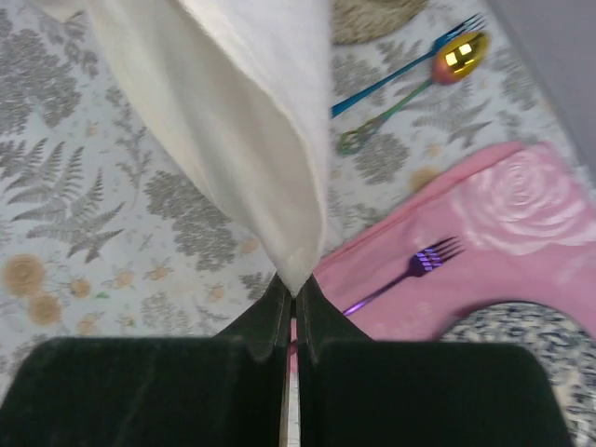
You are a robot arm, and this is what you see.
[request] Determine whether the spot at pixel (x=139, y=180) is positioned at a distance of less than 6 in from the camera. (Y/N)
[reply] N
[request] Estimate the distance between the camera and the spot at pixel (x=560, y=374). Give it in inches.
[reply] 15.2 in
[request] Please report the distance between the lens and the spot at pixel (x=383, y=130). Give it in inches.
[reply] 15.9 in
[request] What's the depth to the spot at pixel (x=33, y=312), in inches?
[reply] 14.1 in
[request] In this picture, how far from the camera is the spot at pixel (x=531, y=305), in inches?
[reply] 14.9 in
